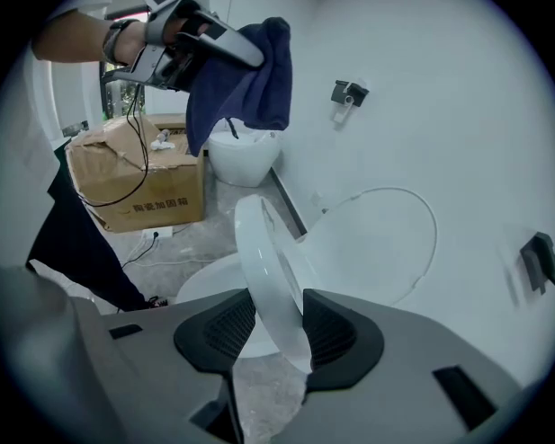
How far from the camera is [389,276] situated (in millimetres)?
272

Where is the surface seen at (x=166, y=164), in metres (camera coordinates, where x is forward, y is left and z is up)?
(0.566, 0.576, 0.297)

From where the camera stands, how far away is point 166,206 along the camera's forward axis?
709 millimetres

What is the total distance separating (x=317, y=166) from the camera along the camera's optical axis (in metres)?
0.937

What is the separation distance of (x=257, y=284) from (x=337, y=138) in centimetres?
93.9

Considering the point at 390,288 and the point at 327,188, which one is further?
the point at 327,188

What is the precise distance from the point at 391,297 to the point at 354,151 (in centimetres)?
71.6

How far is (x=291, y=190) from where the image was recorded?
1283mm

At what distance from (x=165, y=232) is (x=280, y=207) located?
3.227ft

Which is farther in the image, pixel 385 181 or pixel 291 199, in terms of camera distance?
pixel 291 199

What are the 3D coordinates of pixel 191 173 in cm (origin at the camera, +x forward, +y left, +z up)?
(65.0, 47.1, 26.7)

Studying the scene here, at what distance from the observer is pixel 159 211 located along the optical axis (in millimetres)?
706

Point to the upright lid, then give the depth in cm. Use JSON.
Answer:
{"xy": [377, 244], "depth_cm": 31.0}

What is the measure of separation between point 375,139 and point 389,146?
0.283ft

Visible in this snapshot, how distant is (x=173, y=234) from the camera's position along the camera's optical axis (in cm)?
79.9

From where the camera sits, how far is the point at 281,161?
1411 mm

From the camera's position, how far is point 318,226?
0.479 meters

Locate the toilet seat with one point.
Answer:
(264, 261)

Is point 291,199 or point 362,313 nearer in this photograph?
point 362,313
